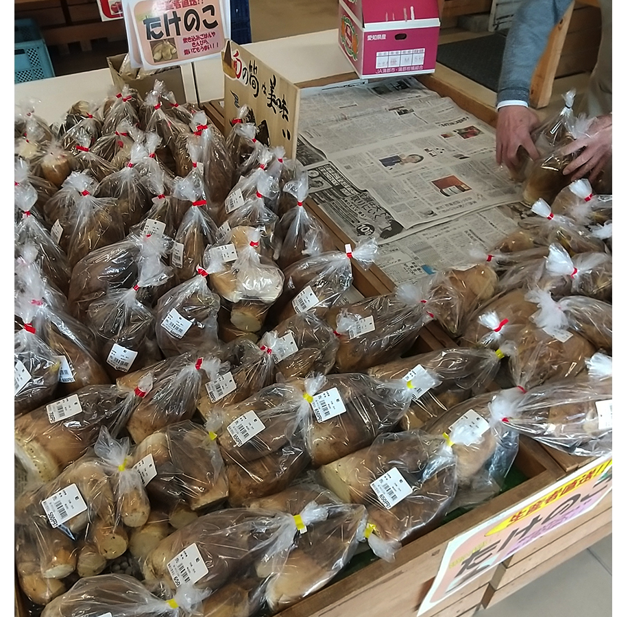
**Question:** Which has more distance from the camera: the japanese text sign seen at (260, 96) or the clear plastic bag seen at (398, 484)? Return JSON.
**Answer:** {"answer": "japanese text sign"}

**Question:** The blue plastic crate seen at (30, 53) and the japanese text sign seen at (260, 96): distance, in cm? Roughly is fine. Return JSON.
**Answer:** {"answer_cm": 197}

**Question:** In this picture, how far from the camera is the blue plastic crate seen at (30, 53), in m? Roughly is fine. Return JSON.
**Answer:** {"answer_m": 3.13}

